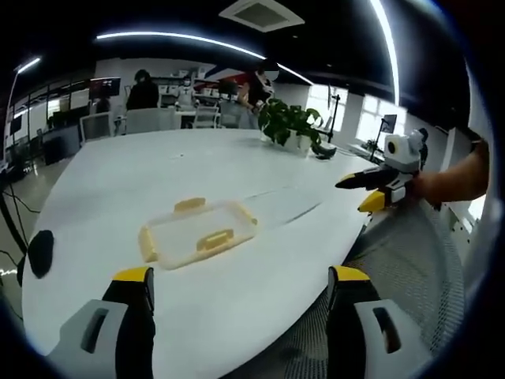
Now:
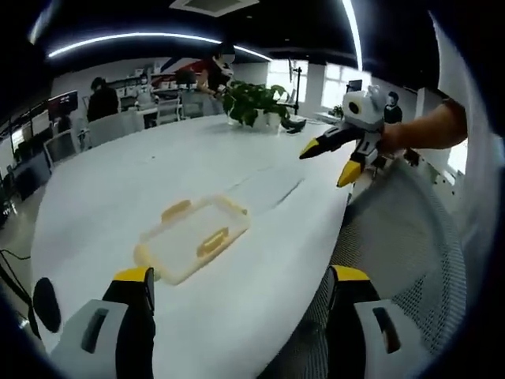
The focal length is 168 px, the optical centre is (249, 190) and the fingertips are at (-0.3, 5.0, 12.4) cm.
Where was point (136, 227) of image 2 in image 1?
[147, 212]
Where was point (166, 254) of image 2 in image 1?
[169, 241]
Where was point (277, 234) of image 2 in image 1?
[282, 248]
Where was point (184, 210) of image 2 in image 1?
[197, 207]
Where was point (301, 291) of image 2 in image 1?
[295, 305]
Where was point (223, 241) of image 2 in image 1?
[226, 241]
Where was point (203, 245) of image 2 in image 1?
[204, 239]
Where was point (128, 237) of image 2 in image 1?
[136, 218]
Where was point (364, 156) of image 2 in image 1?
[391, 190]
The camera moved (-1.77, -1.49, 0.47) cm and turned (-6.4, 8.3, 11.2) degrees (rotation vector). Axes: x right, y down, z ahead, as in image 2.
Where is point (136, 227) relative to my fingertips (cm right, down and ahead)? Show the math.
Same point in image 1: (147, 212)
Lens distortion: too large to triangulate
Depth: about 24.9 cm
Right of the camera: about -20.4 cm
Down from the camera: about 6.7 cm
From the fingertips = (right, down, depth) - fingertips = (-20.4, 6.7, 24.9) - (-0.3, 5.0, 12.4) = (-20.1, 1.7, 12.5) cm
Would closing now pinch that exact spot? no
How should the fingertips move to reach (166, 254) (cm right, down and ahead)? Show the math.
Same point in image 1: (169, 241)
Lens distortion: too large to triangulate
Depth: about 21.5 cm
Right of the camera: about -12.3 cm
Down from the camera: about 9.4 cm
From the fingertips = (right, down, depth) - fingertips = (-12.3, 9.4, 21.5) - (-0.3, 5.0, 12.4) = (-12.0, 4.4, 9.1) cm
Would closing now pinch that exact spot? no
